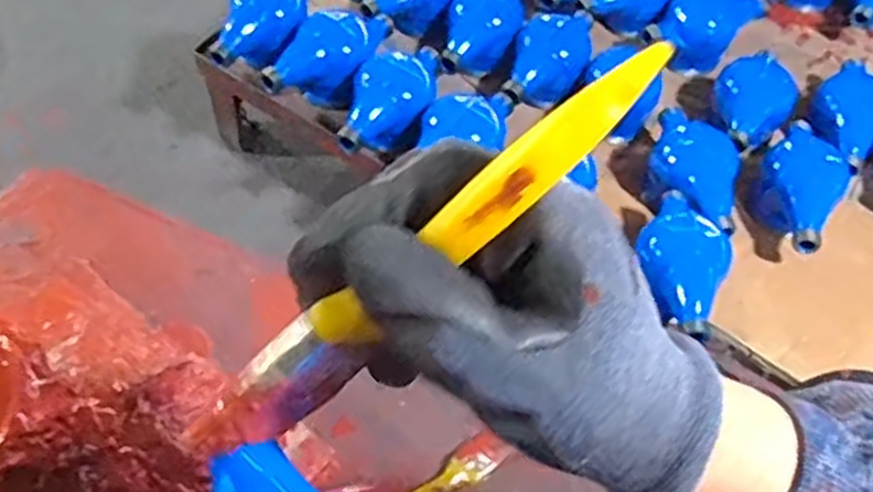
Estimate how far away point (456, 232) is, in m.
0.223
